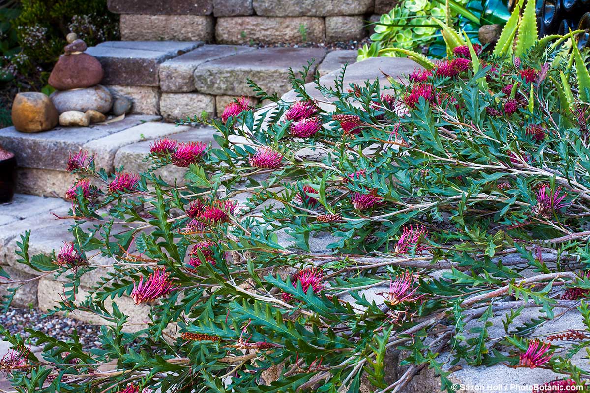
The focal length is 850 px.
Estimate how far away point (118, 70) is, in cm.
334.7
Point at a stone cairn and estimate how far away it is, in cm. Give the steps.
Position in the image: (68, 94)
Edges: (14, 124), (103, 74)
Span in the image = √((103 − 14)² + (124 − 74)²) = 102 px
Actual span ≈ 38.1 cm
Depth = focal length × actual span ÷ span in the image = 850 × 38.1 ÷ 102 = 317.5 cm
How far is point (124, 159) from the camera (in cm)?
285.5
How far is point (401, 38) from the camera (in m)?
3.183
